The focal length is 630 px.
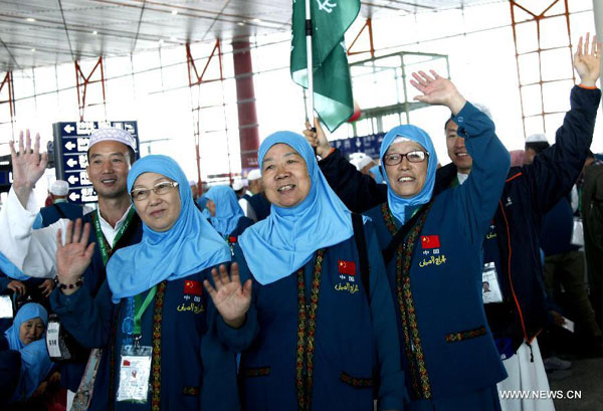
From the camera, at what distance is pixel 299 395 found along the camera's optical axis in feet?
6.72

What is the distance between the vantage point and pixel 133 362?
213 cm

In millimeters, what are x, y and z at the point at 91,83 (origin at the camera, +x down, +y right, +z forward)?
(-3645, -6280, 18953)

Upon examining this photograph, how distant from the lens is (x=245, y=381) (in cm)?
212

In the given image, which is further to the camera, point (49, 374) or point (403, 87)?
point (403, 87)

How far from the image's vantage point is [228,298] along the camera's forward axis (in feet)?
6.59

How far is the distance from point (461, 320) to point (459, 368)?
16 cm

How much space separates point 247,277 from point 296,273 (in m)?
0.17

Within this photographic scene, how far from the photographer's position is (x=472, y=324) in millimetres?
2211

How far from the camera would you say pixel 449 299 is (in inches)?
87.2

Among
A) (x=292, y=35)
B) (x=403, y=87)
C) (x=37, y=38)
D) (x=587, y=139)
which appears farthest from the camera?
(x=37, y=38)

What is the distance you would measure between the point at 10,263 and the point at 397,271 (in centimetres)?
175

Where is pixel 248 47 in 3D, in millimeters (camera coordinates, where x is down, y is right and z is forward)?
(-4370, -1461, 17516)

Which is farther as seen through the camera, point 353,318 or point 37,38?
point 37,38

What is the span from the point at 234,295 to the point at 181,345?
0.97 ft

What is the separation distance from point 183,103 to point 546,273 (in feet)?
45.7

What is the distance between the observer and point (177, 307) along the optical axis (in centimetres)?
216

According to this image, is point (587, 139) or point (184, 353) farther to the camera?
point (587, 139)

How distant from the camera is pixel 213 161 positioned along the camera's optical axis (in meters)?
18.0

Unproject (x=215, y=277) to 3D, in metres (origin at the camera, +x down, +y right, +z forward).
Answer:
(0.23, -0.28, 2.03)

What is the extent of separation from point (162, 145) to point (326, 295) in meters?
16.4

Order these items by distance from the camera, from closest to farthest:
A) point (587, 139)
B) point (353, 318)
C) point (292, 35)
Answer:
point (353, 318)
point (587, 139)
point (292, 35)

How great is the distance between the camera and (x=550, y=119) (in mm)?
14734
